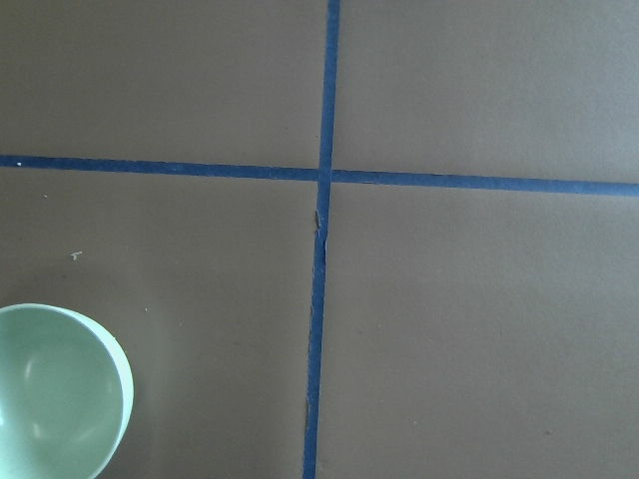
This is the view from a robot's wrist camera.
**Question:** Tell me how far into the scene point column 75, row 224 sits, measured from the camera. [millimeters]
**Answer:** Estimated at 378 mm.

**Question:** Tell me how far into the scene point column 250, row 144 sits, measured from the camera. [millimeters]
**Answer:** Estimated at 376 mm.

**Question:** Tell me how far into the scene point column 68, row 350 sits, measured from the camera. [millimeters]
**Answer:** Estimated at 367 mm.

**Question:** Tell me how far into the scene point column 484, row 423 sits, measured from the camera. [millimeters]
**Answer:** Estimated at 363 mm.

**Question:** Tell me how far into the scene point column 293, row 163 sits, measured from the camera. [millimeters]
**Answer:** Estimated at 375 mm.

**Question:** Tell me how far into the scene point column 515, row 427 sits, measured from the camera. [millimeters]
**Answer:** Estimated at 362 mm.

